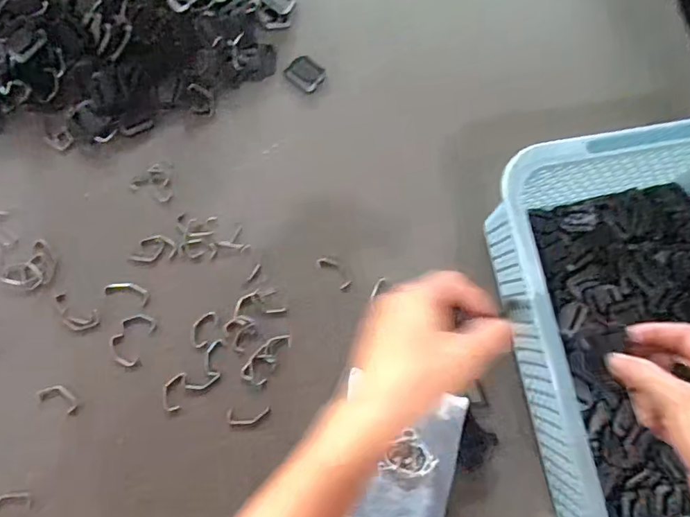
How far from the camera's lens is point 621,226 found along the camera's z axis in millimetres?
559

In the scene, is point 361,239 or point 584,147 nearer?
point 584,147

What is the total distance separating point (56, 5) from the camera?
19.40 inches

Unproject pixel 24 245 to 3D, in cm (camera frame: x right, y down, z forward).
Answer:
(-31.1, -1.2, 47.6)

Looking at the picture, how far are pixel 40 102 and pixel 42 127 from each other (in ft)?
0.08

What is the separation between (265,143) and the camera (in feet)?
1.72

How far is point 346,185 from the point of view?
0.55m

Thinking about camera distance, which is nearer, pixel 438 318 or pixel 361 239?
pixel 438 318

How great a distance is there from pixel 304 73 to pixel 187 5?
0.453ft

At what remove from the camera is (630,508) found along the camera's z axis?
49.6cm

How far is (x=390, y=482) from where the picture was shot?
469mm

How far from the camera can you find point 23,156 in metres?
0.49

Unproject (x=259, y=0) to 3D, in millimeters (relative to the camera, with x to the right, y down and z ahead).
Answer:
(-92, -276, 541)

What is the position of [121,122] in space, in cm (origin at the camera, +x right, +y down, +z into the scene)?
(-22.7, -13.8, 50.5)

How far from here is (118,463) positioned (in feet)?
1.50

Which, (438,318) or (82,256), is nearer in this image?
(438,318)

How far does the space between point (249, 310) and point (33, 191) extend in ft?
0.80

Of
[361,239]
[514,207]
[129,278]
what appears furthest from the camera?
[361,239]

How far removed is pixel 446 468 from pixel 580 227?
0.937 feet

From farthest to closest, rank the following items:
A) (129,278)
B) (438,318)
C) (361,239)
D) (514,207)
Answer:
(361,239), (129,278), (514,207), (438,318)

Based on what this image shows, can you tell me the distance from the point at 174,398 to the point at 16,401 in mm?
140

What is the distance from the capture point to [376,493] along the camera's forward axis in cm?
46.5

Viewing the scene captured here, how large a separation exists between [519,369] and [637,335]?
18.4cm
